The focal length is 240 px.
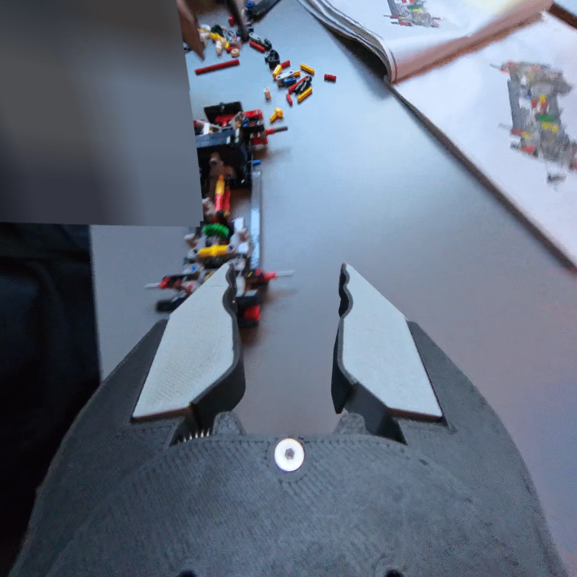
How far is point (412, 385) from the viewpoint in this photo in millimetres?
68

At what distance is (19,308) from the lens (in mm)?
216

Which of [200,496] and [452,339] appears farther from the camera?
[452,339]

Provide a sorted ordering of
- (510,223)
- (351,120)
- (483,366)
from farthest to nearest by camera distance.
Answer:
(351,120) → (510,223) → (483,366)

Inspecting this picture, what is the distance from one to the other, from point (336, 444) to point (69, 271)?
1.074 feet

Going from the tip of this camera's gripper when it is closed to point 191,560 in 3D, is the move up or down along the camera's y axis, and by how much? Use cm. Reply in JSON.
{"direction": "down", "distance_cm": 5.6}

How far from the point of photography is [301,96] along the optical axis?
0.29 m

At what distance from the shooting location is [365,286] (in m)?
0.11

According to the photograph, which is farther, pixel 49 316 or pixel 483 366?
pixel 49 316

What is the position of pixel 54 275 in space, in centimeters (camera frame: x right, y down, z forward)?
(-24.2, -1.4, 25.0)

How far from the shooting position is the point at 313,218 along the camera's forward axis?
23.5 centimetres

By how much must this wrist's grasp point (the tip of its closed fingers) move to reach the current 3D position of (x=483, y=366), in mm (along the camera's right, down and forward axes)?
(140, 70, 20)

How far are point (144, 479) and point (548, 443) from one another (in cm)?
22.8

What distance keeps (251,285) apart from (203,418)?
15.8cm

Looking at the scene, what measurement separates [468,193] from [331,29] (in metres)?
0.30

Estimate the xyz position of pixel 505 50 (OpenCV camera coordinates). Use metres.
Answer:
(0.237, -0.260, 0.264)

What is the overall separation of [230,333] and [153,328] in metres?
0.03

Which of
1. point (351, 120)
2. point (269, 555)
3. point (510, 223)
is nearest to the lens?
point (269, 555)

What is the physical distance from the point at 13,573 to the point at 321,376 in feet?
0.54

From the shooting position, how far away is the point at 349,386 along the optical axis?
0.07 metres

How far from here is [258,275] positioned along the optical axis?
20.0 centimetres

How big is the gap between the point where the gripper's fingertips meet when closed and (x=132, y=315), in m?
0.17

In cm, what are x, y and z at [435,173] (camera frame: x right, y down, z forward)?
(14.1, -11.0, 23.2)

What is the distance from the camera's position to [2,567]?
0.20m

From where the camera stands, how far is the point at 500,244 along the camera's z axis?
200mm

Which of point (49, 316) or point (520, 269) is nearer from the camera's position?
point (520, 269)

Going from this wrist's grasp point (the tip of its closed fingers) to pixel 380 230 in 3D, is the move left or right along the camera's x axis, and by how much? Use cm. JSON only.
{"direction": "right", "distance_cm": 8.5}
